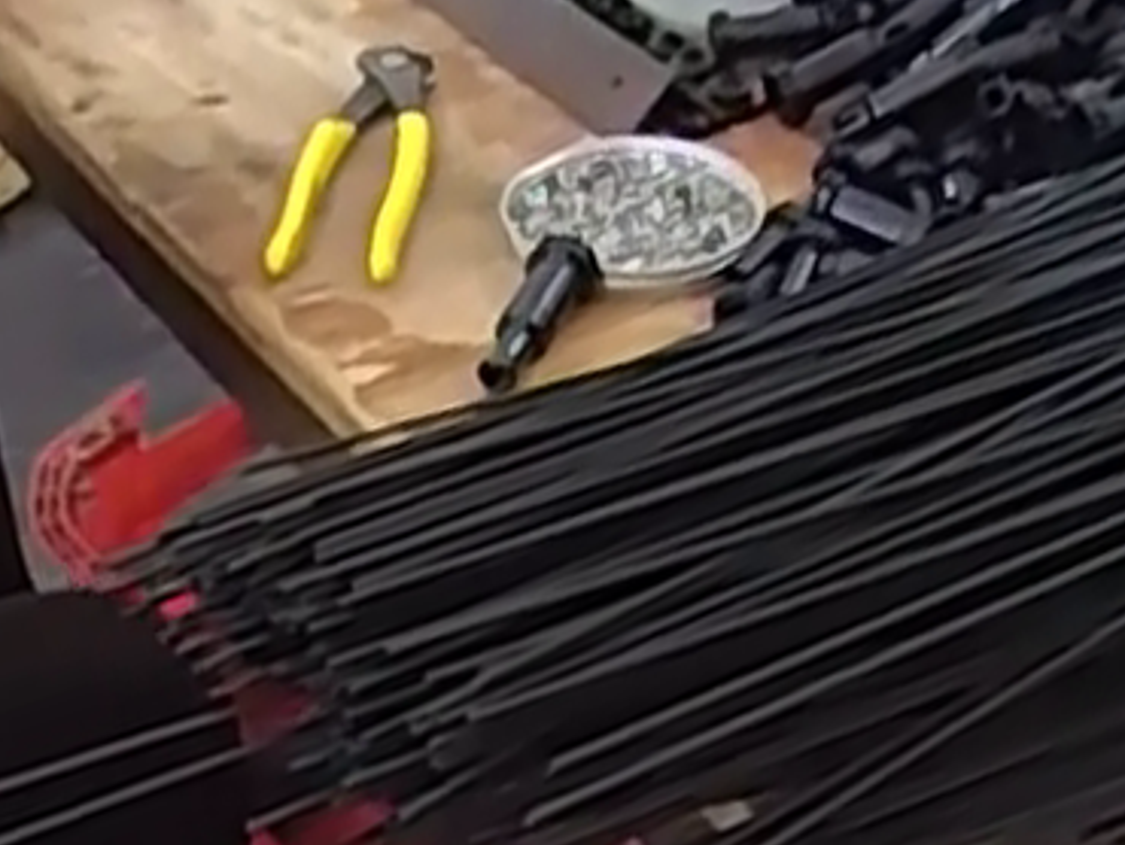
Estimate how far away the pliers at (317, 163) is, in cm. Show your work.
Opposite edges: (364, 49), (290, 271)
Actual size across the view ~ 8.9 cm
Size in the image = sqrt((364 - 290)**2 + (271 - 49)**2) = 234 px
Focal length ~ 2040 px
Depth = focal length * actual size / size in the image = 2040 * 8.9 / 234 = 77.6 cm
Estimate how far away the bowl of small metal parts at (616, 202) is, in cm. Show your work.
Opposite edges: (498, 211), (767, 211)
Actual size across the view ~ 9.6 cm
Size in the image = 767 - 498 = 269 px
Depth = focal length * actual size / size in the image = 2040 * 9.6 / 269 = 72.8 cm
